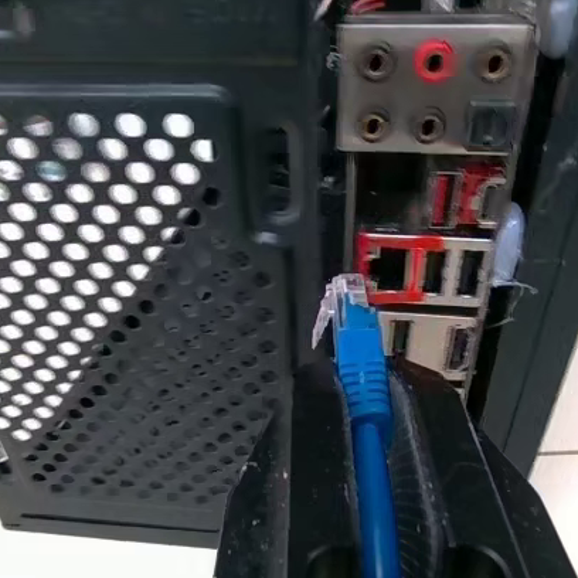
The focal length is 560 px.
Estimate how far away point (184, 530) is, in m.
0.207
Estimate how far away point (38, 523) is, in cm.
21.3
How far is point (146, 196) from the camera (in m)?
0.130
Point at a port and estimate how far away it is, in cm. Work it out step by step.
Position in the image: (472, 258)
Edges: (466, 295), (473, 251)
Size in pixels = sqrt((473 - 466)^2 + (295 - 251)^2) = 45 px
Physical size: about 1.2 cm
Depth = focal length * physical size / size in pixels = 560 * 1.2 / 45 = 14.9 cm
